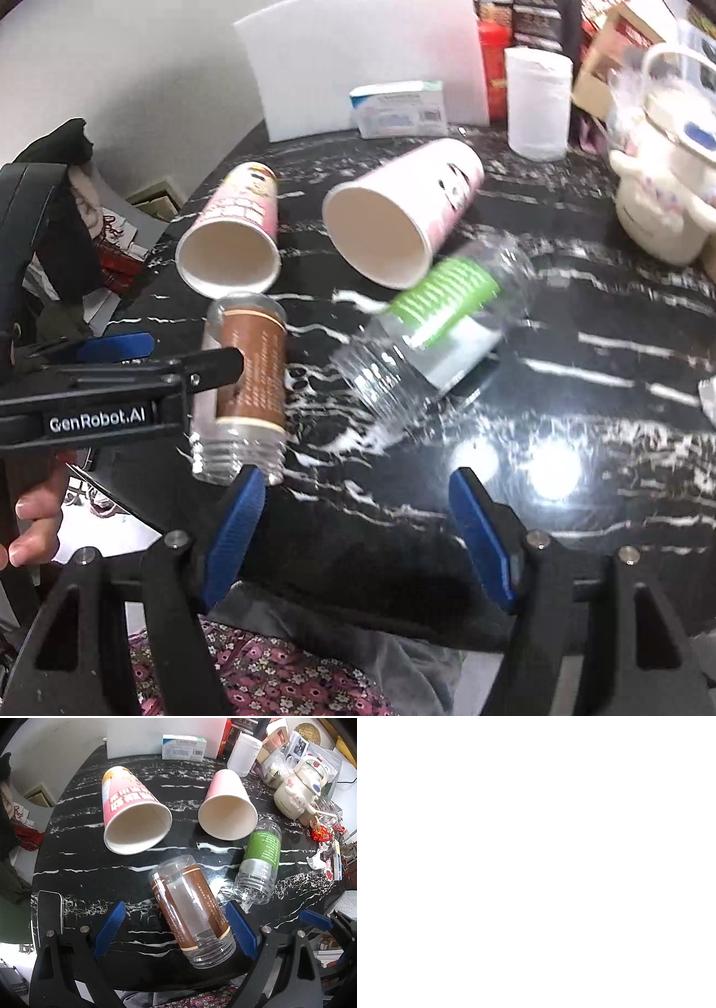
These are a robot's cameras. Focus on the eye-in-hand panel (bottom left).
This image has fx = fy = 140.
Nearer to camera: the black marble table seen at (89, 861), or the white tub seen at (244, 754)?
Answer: the black marble table
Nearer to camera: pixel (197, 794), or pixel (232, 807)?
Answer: pixel (232, 807)
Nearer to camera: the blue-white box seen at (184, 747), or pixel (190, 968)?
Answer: pixel (190, 968)
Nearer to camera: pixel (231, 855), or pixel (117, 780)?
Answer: pixel (117, 780)
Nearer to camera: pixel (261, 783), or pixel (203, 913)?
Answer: pixel (203, 913)
